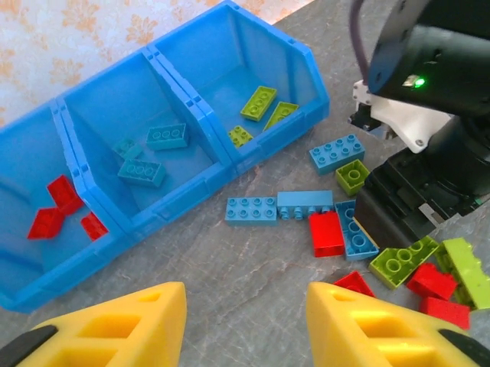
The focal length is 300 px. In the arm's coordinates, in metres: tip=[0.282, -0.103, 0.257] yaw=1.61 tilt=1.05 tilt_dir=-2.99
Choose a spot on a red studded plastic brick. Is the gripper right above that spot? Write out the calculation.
Red studded plastic brick: at (325, 227)
Spot straight below the gripper: (295, 355)
Offset right in the picture ~ 0.046 m
Offset up in the picture ~ 0.119 m
Picture right, in the arm's axes = (cos(yaw), sin(yaw)) = (cos(1.61), sin(1.61)) = (-0.039, 0.999)
Picture up, in the arm's axes = (-sin(yaw), cos(yaw)) = (-0.999, -0.039)
Move = offset right * picture right + offset up * picture up = 0.046 * (-0.039, 0.999) + 0.119 * (-0.999, -0.039) = (-0.121, 0.041) m
Goal = tip + move = (0.282, -0.103) + (-0.121, 0.041) = (0.161, -0.062) m
Length of the move = sqrt((-0.121)**2 + 0.041**2) = 0.128 m
Lined up (within 0.02 m)? 0.128 >= 0.02, so no
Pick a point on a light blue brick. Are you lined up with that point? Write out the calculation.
Light blue brick: at (298, 206)
Spot straight below the gripper: (295, 355)
Offset right in the picture ~ 0.020 m
Offset up in the picture ~ 0.148 m
Picture right, in the arm's axes = (cos(yaw), sin(yaw)) = (cos(1.61), sin(1.61)) = (-0.039, 0.999)
Picture up, in the arm's axes = (-sin(yaw), cos(yaw)) = (-0.999, -0.039)
Move = offset right * picture right + offset up * picture up = 0.020 * (-0.039, 0.999) + 0.148 * (-0.999, -0.039) = (-0.149, 0.014) m
Goal = tip + move = (0.282, -0.103) + (-0.149, 0.014) = (0.133, -0.089) m
Length of the move = sqrt((-0.149)**2 + 0.014**2) = 0.150 m
Lined up (within 0.02 m)? 0.150 >= 0.02, so no
